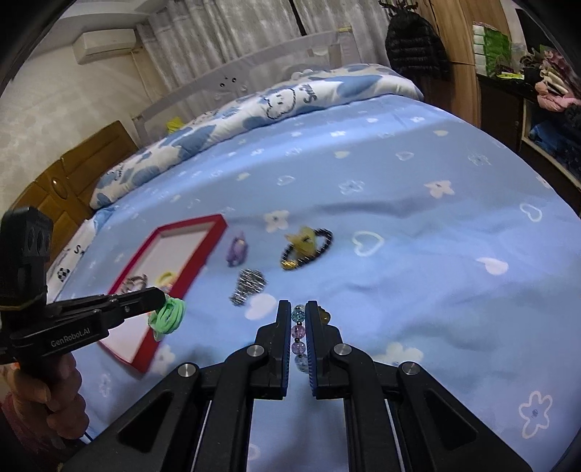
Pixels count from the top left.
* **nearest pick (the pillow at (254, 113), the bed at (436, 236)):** the bed
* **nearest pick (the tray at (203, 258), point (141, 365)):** point (141, 365)
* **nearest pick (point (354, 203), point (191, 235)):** point (354, 203)
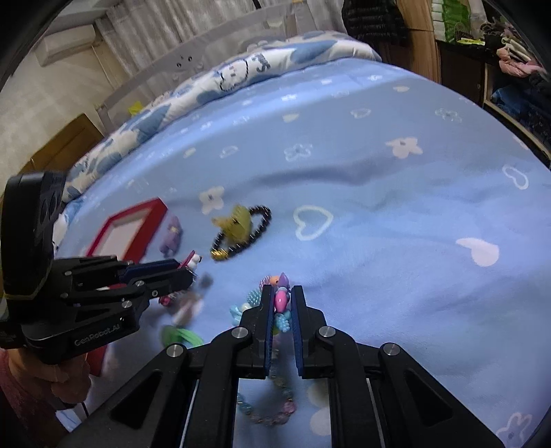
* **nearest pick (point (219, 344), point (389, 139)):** point (219, 344)
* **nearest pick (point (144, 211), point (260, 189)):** point (260, 189)
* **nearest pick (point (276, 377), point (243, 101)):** point (276, 377)
